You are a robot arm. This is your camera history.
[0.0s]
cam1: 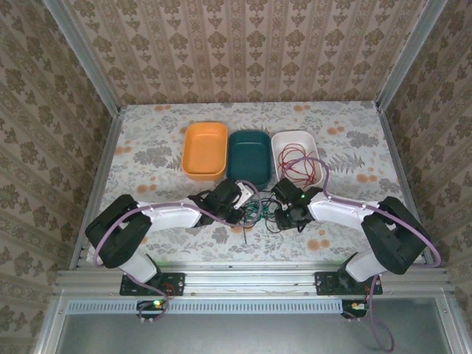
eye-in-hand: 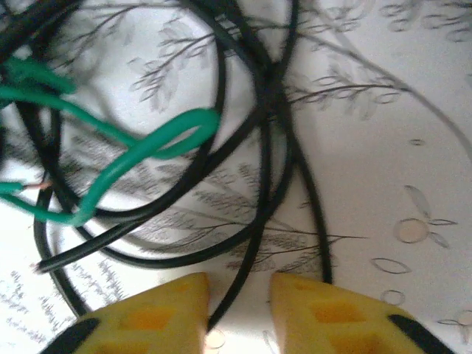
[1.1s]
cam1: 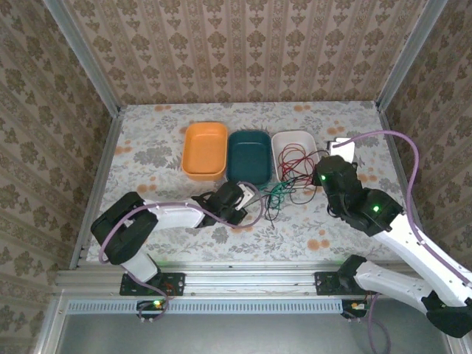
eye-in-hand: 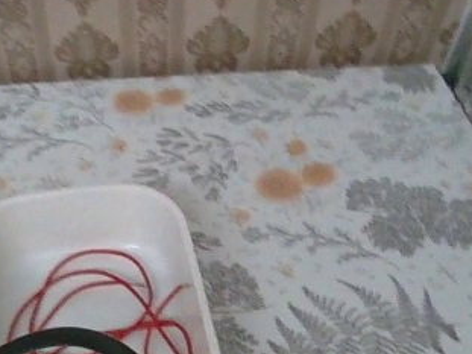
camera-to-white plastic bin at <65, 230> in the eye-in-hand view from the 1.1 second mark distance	17.9 inches
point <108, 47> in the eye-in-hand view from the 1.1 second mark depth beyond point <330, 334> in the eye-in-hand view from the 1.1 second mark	7.3 inches
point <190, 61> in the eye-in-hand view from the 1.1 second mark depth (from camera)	26.0 inches
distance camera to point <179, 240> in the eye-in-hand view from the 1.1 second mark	16.6 inches
